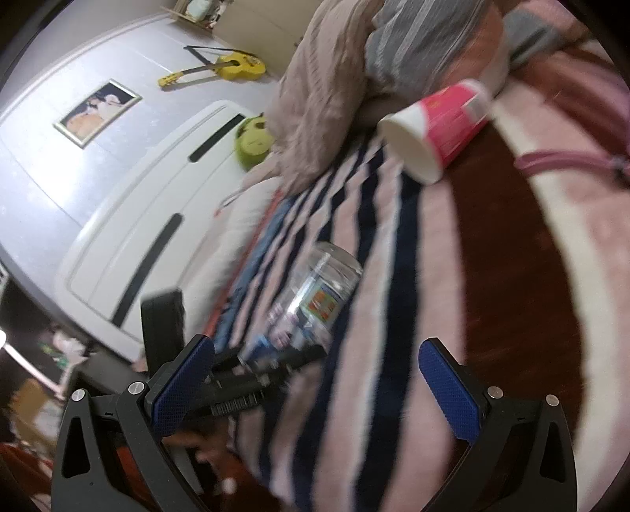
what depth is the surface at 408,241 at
20.4 cm

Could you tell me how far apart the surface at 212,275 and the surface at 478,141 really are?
53.6 cm

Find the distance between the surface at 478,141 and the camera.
18.1 cm

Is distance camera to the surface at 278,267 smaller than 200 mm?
no

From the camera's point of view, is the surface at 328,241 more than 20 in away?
no

